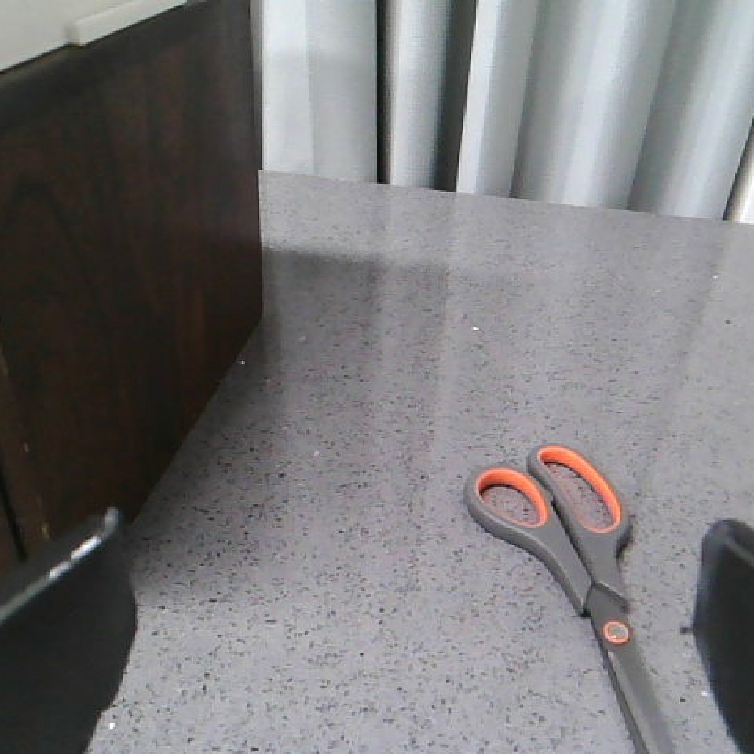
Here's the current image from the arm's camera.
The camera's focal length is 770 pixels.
Input: What is the current distance between the fingertips and the scissors seen at (570, 542)?
Output: 25.7 cm
